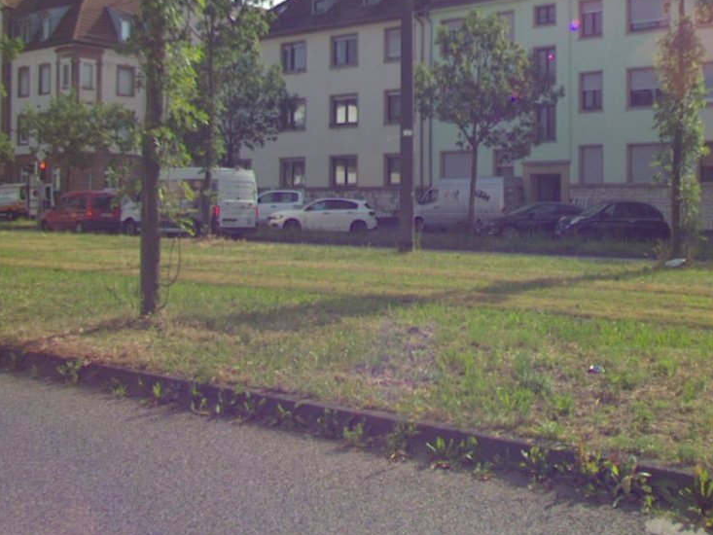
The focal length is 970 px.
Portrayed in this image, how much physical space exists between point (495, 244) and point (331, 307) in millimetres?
20701

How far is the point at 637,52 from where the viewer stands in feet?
128

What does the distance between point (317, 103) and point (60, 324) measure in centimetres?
4276

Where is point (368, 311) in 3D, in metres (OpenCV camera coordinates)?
(0.14, 0.44, 10.32)

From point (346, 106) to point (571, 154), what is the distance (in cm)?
1381

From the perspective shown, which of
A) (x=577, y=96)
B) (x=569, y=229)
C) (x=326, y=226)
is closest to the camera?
(x=569, y=229)

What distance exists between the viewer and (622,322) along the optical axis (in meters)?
9.29

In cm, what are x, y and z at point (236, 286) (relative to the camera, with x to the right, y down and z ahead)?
(-171, 24, 1443)

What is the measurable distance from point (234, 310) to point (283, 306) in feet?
2.01

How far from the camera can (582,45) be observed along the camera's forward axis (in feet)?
134

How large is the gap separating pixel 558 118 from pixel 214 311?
33.2 m

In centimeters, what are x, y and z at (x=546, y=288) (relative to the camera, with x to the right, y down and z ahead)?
(267, 28, 1347)

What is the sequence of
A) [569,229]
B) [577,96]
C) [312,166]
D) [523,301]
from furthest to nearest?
[312,166] → [577,96] → [569,229] → [523,301]

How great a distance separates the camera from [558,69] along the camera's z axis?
41596mm

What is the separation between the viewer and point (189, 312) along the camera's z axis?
9.79 metres

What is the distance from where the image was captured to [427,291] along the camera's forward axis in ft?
43.8

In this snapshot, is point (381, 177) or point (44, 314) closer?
point (44, 314)

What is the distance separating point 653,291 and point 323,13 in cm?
4252

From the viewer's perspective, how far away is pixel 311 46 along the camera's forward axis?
51931 mm

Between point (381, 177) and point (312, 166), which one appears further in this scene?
point (312, 166)

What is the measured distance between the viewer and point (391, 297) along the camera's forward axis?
41.0ft

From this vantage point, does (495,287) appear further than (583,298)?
Yes

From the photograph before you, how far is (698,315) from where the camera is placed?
9.98m
